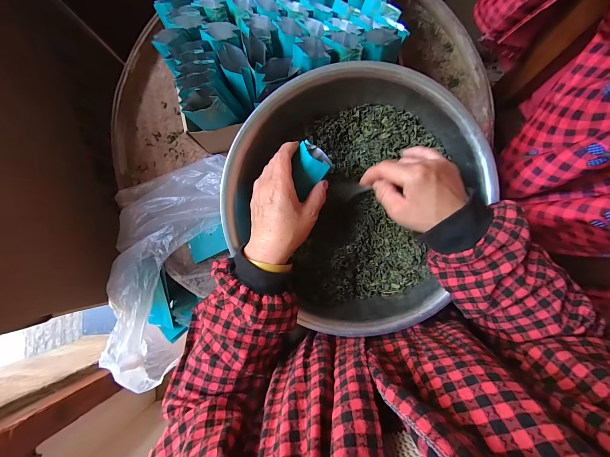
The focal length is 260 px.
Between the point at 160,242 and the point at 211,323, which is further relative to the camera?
the point at 160,242

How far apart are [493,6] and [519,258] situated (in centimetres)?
47.6

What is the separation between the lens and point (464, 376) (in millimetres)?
223

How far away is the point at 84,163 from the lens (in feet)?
1.615

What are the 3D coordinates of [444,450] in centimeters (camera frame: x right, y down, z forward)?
(8.8, 14.1, 16.8)

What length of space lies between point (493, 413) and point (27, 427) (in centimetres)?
76.3

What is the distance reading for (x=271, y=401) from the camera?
0.907 ft

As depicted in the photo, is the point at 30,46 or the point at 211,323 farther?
the point at 30,46

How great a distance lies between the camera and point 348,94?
0.386m

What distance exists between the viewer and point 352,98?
0.383 metres

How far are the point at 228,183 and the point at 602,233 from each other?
43.1 cm

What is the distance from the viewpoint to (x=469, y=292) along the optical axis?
29.1 cm

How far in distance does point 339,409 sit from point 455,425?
86mm

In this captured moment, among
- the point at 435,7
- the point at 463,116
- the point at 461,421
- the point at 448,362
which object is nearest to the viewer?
the point at 461,421

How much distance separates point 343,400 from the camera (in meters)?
0.229

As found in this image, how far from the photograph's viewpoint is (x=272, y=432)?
0.779 ft

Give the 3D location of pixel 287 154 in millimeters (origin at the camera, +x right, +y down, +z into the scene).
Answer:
(-20, -85, 304)

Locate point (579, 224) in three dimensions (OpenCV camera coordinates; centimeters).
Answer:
(31.2, -0.5, 30.0)

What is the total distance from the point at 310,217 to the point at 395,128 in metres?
0.181

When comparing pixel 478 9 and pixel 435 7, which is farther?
pixel 478 9

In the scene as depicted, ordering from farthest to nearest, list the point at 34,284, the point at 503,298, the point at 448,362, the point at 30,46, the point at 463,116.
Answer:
the point at 30,46
the point at 34,284
the point at 463,116
the point at 503,298
the point at 448,362

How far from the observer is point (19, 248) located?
14.01 inches

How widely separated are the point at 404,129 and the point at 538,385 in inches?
12.16
